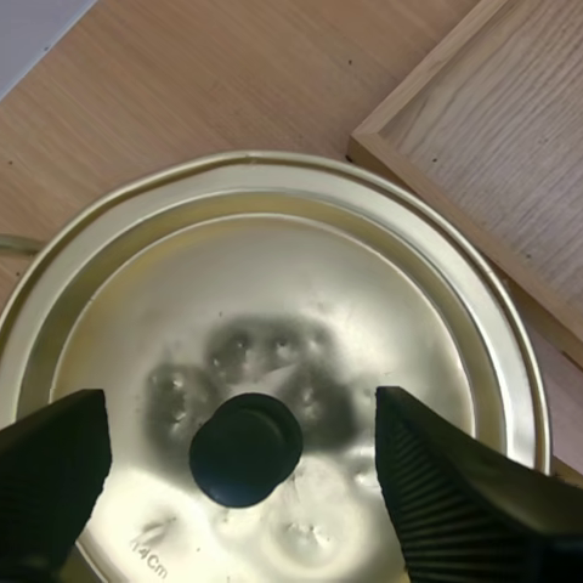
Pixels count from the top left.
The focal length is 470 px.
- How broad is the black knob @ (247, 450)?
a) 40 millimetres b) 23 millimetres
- b)
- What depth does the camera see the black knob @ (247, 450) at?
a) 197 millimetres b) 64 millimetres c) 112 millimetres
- c)
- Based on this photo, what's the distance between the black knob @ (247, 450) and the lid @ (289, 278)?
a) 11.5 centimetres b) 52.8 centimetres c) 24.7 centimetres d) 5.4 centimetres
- d)
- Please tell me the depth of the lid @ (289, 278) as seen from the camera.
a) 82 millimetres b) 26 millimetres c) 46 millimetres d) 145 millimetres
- d)
